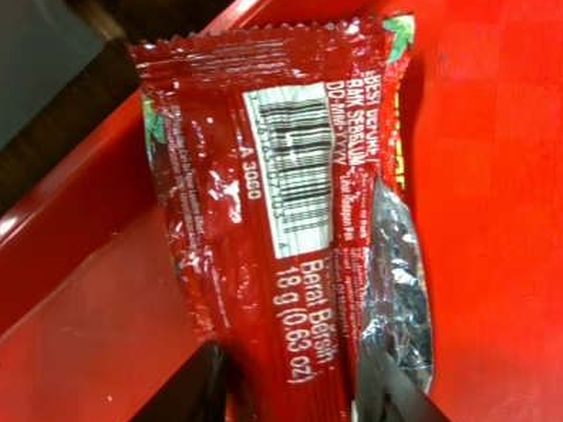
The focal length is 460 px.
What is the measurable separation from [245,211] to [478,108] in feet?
0.18

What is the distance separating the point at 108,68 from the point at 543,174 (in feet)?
0.32

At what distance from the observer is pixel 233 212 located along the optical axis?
8.0cm

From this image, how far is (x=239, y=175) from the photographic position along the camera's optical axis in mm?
79

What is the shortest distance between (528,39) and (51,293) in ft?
0.40

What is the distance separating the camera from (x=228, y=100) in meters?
0.08

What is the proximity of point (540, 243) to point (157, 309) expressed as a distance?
0.274 ft

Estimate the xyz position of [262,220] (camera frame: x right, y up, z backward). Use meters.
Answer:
(-0.003, -0.002, -0.080)

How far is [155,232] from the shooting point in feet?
0.35

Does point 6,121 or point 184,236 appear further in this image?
point 6,121

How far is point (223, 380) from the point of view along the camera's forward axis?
89mm

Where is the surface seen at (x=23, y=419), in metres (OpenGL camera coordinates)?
(-0.060, -0.049, -0.110)

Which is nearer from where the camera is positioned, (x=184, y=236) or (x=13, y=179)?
(x=184, y=236)

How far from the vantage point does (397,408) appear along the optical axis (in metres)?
0.07

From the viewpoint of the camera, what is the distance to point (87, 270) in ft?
0.35

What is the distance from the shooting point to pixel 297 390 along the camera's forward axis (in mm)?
84

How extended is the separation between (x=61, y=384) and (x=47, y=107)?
65 mm

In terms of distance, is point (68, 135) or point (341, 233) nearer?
point (341, 233)

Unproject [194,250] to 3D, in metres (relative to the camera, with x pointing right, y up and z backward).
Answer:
(-0.016, -0.007, -0.084)

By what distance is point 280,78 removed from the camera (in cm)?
7.8
